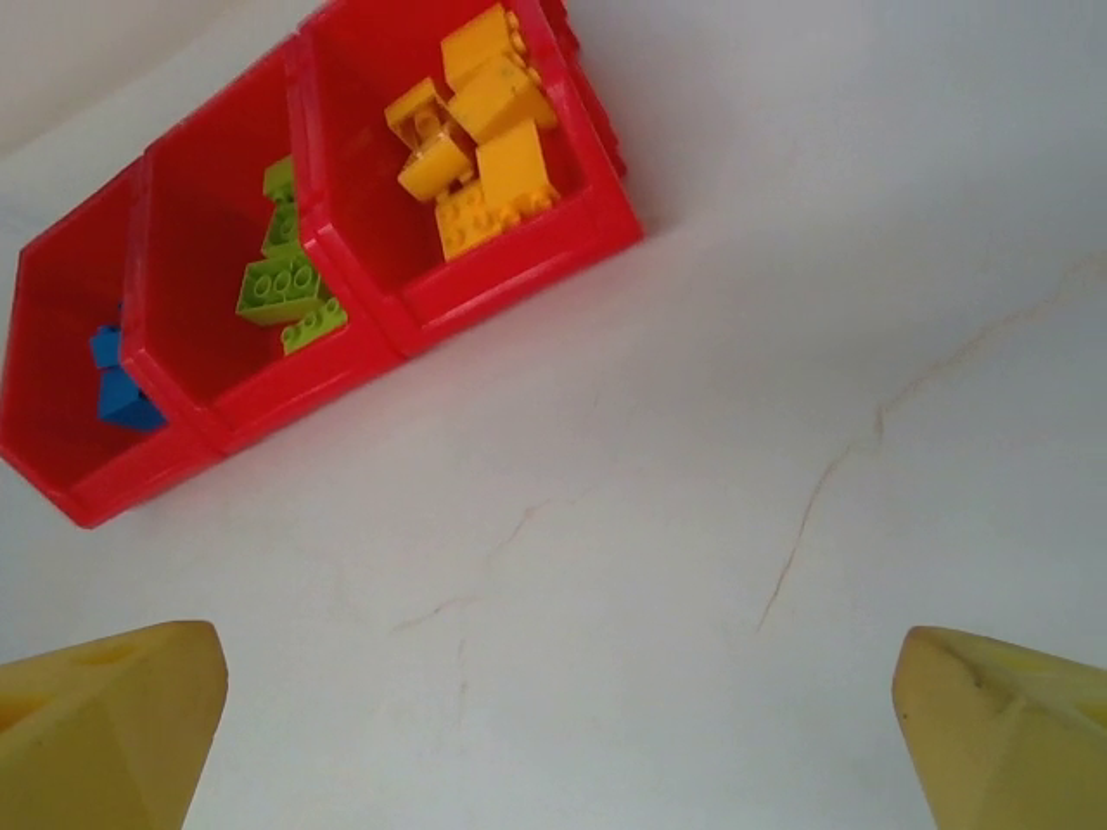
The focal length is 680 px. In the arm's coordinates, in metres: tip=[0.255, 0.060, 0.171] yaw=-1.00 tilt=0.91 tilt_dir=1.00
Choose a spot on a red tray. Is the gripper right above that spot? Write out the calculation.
Red tray: at (519, 268)
Where the gripper would land: (779, 655)
Offset right in the image ≈ -0.084 m
Offset up in the image ≈ 0.151 m
Image right, in the arm's axes = (cos(yaw), sin(yaw)) = (cos(-1.00), sin(-1.00)) = (0.540, -0.841)
Image up, in the arm's axes = (-sin(yaw), cos(yaw)) = (0.841, 0.540)
Move = offset right × image right + offset up × image up = -0.084 × (0.540, -0.841) + 0.151 × (0.841, 0.540) = (0.082, 0.152) m
New position = tip + move = (0.255, 0.060) + (0.082, 0.152) = (0.337, 0.212) m
Distance to move = √(0.082² + 0.152²) = 0.173 m
Lined up (within 0.02 m)? 0.173 ≥ 0.02, so no
